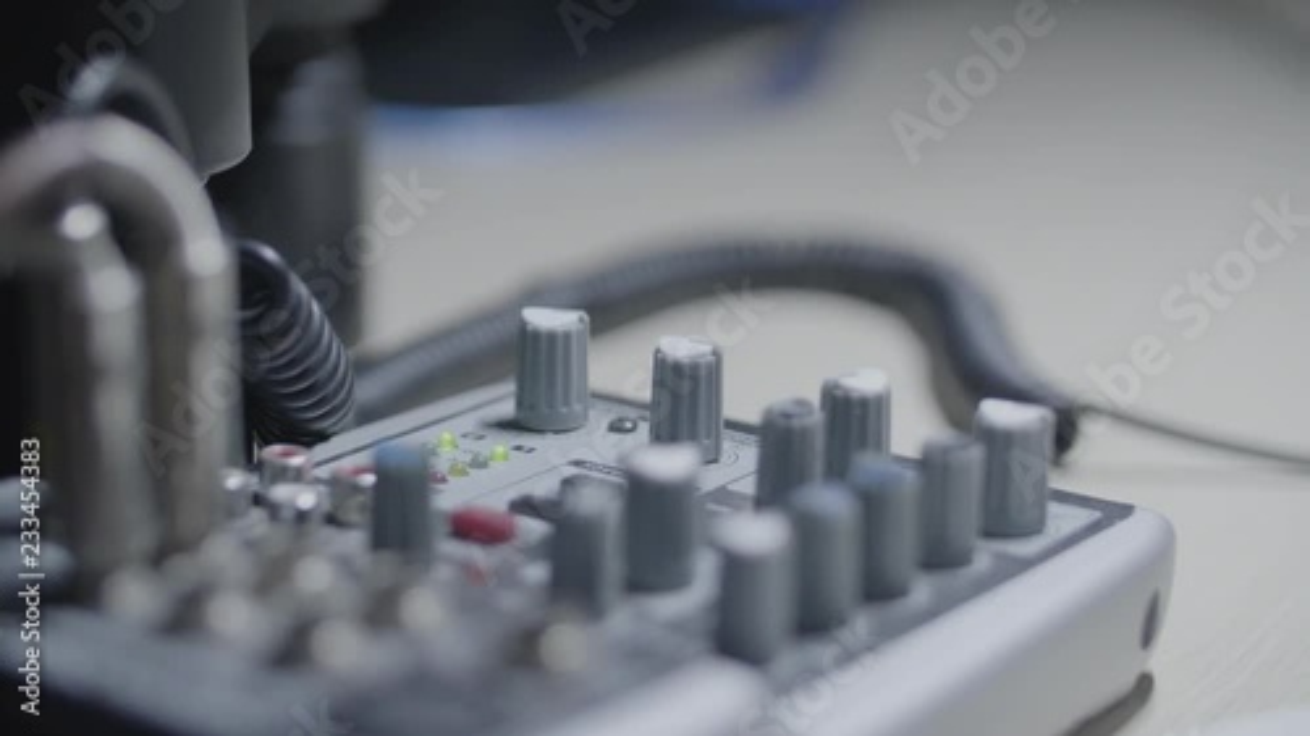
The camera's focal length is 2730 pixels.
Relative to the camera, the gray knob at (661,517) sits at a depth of 0.325m.
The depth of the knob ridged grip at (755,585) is 0.312m.
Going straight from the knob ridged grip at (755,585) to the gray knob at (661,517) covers 0.019m.
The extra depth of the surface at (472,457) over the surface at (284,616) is 0.072m.
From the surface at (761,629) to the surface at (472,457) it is 0.077m.
